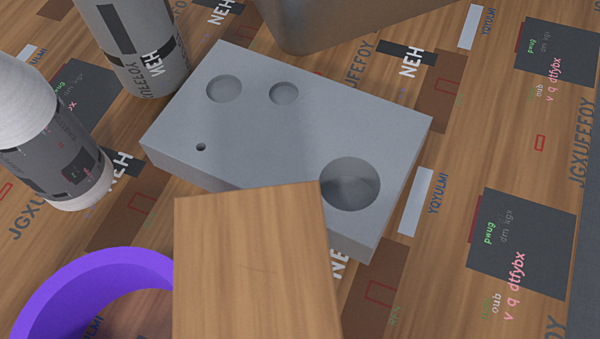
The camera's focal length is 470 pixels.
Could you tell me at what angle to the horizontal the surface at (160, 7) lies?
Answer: 90 deg
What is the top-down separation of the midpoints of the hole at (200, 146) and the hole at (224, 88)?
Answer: 1.8 in
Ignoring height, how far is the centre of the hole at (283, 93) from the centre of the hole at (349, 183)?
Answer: 3.0 in
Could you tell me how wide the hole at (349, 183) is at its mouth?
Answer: 1.4 in
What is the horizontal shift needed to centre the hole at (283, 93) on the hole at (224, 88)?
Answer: 1.6 in
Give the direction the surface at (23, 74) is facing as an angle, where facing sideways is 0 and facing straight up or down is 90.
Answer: 22 deg
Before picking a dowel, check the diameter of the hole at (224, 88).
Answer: 0.9 in
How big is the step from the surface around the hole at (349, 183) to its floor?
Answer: 1.0 in
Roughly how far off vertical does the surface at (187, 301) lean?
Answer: 90 deg
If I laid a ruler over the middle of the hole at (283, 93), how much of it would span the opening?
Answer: 0.8 in
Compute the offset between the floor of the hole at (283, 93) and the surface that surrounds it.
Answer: 0.2 in
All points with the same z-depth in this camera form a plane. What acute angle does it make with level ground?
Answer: 29 deg
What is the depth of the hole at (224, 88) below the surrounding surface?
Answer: 0.2 in
